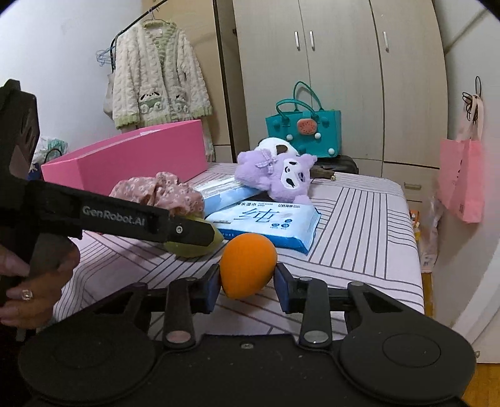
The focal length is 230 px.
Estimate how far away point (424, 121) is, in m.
0.782
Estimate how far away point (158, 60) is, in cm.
96.2
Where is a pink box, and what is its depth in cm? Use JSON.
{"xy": [172, 147], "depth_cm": 38.8}
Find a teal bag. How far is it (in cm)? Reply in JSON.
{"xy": [294, 126], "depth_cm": 91.6}
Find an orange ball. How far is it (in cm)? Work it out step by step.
Pixel: (249, 259)
Opposite edges: (244, 233), (253, 294)
Size in pixels = sqrt((253 - 244)^2 + (294 - 233)^2) = 62 px
Real size: about 3.9 cm
Depth = focal length * real size / size in pixels = 230 * 3.9 / 62 = 14.5 cm
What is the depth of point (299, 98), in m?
1.009
